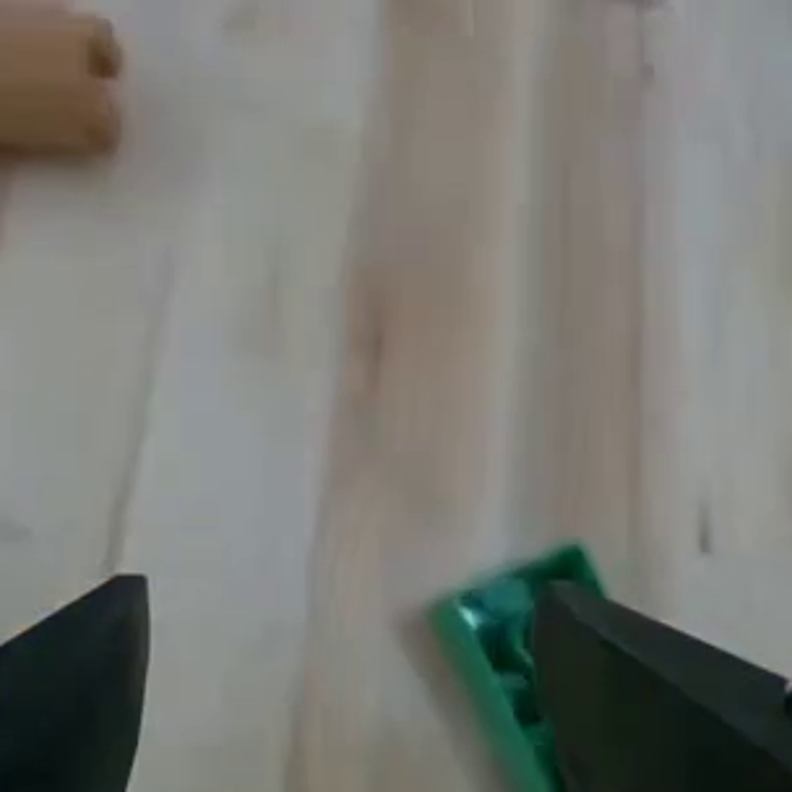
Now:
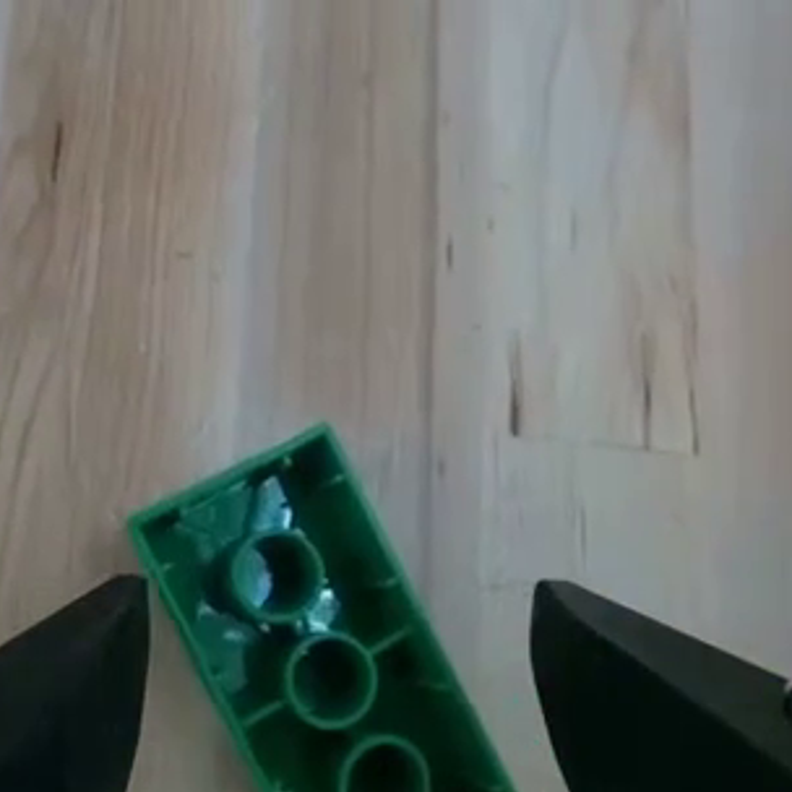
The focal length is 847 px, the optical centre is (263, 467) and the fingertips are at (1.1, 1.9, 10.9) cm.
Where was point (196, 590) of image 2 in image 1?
[480, 651]
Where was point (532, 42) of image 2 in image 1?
[709, 262]
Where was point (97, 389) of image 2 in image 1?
[404, 514]
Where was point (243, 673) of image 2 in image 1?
[510, 706]
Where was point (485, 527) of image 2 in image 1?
[682, 620]
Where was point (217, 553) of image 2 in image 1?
[496, 626]
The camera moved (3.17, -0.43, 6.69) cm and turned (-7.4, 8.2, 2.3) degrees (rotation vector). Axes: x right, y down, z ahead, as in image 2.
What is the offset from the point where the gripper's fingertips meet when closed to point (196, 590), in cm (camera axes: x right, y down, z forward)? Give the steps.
In image 1: (480, 651)
Lens distortion: small
Corrected for the turn = (480, 651) rotated by (7.4, -8.2, -2.3) degrees = (356, 530)
Shift in x = 356 - 196 = 160 px
Pixels from centre = 356 - 263 = 93 px
Depth = (focal length × move right - pixels from centre × move ahead) / shift = (847 × 3.17 - 93 × 6.69) / 160 = (2684.99 - 622.17) / 160 = 2062.82 / 160 = 12.9 cm
Right of the camera = (x - centre x) × depth / focal length = (196 - 263) × 12.9 / 847 = -1.0 cm
Down from the camera = (y - centre y) × depth / focal length = (590 - 467) × 12.9 / 847 = 1.9 cm
From the fingertips = (right, down, depth) - fingertips = (-1.0, 1.9, 12.9) - (1.1, 1.9, 10.9) = (-2.1, 0.0, 2.0) cm
Between the fingers? no
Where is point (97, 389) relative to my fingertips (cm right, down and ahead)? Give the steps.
In image 1: (404, 514)
Lens distortion: small
Corrected for the turn = (404, 514) rotated by (7.4, -8.2, -2.3) degrees = (281, 401)
Shift in x = 281 - 97 = 184 px
Pixels from centre = 281 - 263 = 18 px
Depth = (focal length × move right - pixels from centre × move ahead) / shift = (847 × 3.17 - 18 × 6.69) / 184 = (2684.99 - 120.42) / 184 = 2564.57 / 184 = 13.9 cm
Right of the camera = (x - centre x) × depth / focal length = (97 - 263) × 13.9 / 847 = -2.7 cm
Down from the camera = (y - centre y) × depth / focal length = (389 - 467) × 13.9 / 847 = -1.3 cm
From the fingertips = (right, down, depth) - fingertips = (-2.7, -1.3, 13.9) - (1.1, 1.9, 10.9) = (-3.8, -3.2, 3.0) cm
Between the fingers? no
